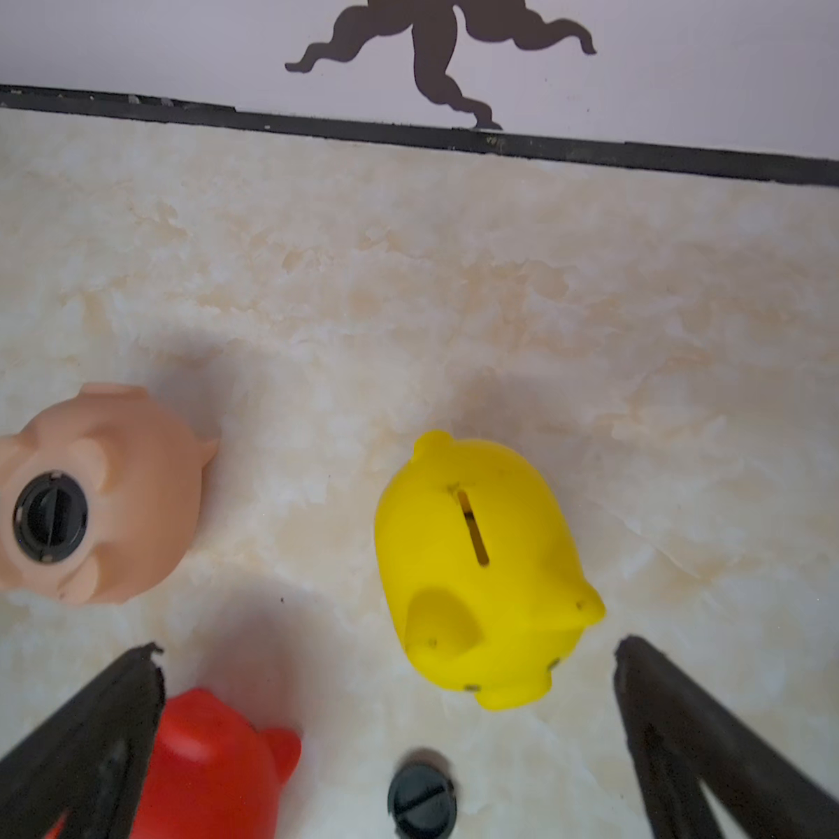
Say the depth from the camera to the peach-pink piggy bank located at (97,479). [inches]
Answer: It's 9 in away.
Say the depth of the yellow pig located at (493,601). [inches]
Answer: It's 8 in away.
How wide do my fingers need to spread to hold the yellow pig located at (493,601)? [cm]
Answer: It's about 9 cm across.
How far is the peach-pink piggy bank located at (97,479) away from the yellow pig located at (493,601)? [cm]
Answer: ~20 cm
